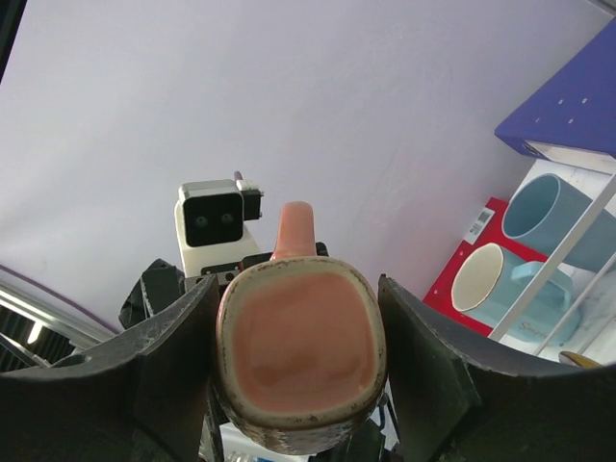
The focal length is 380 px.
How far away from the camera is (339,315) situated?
0.102 m

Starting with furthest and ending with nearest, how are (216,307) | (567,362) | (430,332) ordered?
(567,362)
(216,307)
(430,332)

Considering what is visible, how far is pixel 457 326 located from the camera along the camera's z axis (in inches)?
3.65

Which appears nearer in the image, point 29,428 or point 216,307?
point 29,428

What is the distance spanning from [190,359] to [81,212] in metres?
0.781

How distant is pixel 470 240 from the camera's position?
2.268 ft

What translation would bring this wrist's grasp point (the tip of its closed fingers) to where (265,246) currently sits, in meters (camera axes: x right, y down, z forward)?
(-0.079, 0.009, 0.599)

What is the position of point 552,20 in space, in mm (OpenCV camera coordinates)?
(421, -360, 634)

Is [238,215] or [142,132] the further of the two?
[142,132]

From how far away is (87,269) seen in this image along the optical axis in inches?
30.76

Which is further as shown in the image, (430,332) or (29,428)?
(430,332)

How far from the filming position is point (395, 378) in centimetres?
12.1

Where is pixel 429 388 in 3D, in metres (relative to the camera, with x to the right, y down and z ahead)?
(0.029, 0.037, 0.089)

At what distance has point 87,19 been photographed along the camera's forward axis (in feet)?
2.206

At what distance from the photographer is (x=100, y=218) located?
2.476 feet

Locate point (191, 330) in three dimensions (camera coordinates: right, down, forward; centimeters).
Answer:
(-3.1, 2.7, 10.3)

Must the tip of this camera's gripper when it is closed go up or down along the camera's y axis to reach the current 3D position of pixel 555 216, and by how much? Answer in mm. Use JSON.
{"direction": "up", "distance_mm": 36}

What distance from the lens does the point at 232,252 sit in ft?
0.914

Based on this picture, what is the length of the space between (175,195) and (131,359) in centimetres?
70.8

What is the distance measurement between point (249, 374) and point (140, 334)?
2.9cm

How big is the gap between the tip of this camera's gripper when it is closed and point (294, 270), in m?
0.044

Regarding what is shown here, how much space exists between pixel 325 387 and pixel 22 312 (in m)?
0.923

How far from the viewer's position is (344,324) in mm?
101

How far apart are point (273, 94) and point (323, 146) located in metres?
0.131

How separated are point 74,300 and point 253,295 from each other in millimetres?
856

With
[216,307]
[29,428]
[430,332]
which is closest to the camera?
[29,428]

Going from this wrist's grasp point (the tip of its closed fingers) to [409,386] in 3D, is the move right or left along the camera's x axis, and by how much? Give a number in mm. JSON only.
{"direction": "right", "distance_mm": 31}
